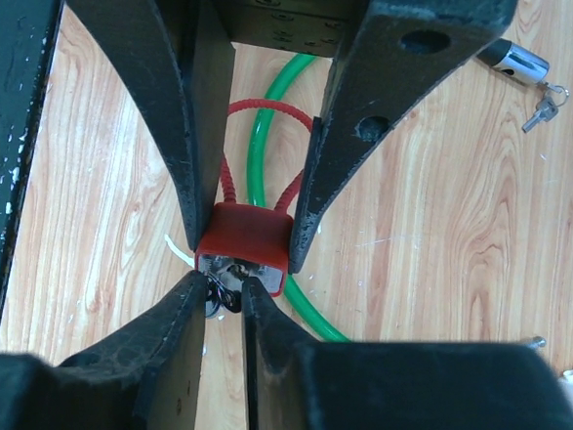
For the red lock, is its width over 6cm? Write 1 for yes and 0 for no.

0

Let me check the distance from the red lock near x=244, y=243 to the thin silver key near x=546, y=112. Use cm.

About 36.4cm.

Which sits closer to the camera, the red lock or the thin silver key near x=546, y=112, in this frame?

The red lock.

